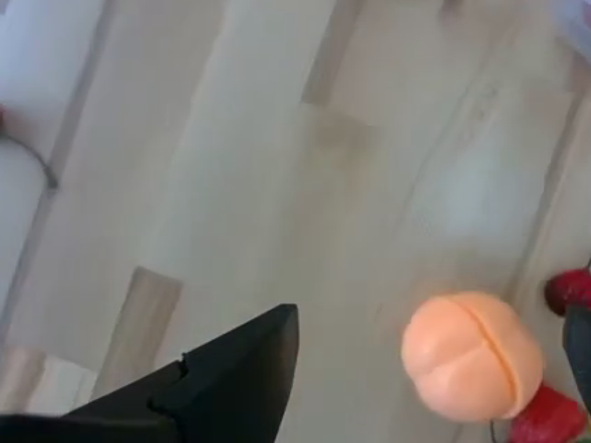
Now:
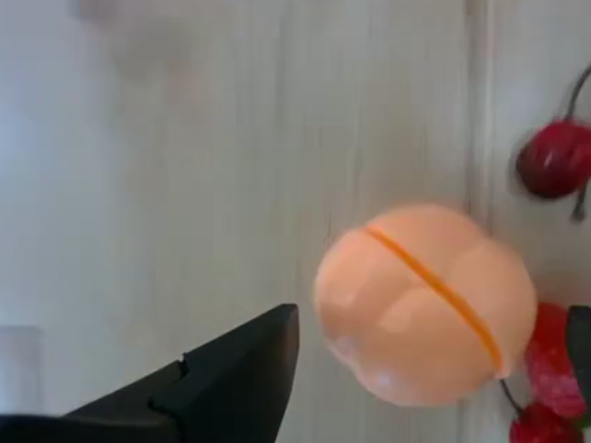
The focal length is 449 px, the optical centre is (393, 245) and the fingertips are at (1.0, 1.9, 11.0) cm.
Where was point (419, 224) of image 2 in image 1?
[488, 308]
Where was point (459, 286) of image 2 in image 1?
[506, 353]
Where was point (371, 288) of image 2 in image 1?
[449, 339]
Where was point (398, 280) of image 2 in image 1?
[470, 338]
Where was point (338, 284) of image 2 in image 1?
[426, 330]
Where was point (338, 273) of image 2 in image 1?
[427, 323]
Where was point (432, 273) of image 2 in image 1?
[492, 340]
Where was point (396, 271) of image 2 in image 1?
[470, 332]
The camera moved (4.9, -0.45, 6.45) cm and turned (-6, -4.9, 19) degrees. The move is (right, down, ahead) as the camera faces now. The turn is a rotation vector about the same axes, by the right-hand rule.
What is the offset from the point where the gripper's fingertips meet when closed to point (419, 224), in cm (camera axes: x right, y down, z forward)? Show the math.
Match in image 1: (488, 308)
Lens distortion: small
Corrected for the turn = (488, 308) rotated by (6, 4.9, -19) degrees = (536, 221)
Shift in x = 536 - 419 = 117 px
Pixels from centre = 536 - 393 = 143 px
Depth = (focal length · move right - pixels from centre · move ahead) / shift = (449 · 4.9 - 143 · 6.45) / 117 = (2200.1 - 922.35) / 117 = 1277.75 / 117 = 10.9 cm
Right of the camera = (x - centre x) · depth / focal length = (419 - 393) · 10.9 / 449 = 0.6 cm
Down from the camera = (y - centre y) · depth / focal length = (224 - 245) · 10.9 / 449 = -0.5 cm
Offset = (right, down, depth) - fingertips = (0.6, -0.5, 10.9) - (1.0, 1.9, 11.0) = (-0.4, -2.4, -0.1) cm
Is that point where the fingertips would close? no
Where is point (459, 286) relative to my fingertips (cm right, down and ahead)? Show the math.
Match in image 1: (506, 353)
Lens distortion: small
Corrected for the turn = (506, 353) rotated by (6, 4.9, -19) degrees = (567, 258)
Shift in x = 567 - 459 = 108 px
Pixels from centre = 567 - 393 = 174 px
Depth = (focal length · move right - pixels from centre · move ahead) / shift = (449 · 4.9 - 174 · 6.45) / 108 = (2200.1 - 1122.3) / 108 = 1077.8 / 108 = 10.0 cm
Right of the camera = (x - centre x) · depth / focal length = (459 - 393) · 10.0 / 449 = 1.5 cm
Down from the camera = (y - centre y) · depth / focal length = (286 - 245) · 10.0 / 449 = 0.9 cm
Offset = (right, down, depth) - fingertips = (1.5, 0.9, 10.0) - (1.0, 1.9, 11.0) = (0.5, -1.0, -1.0) cm
Is that point where the fingertips would close? maybe
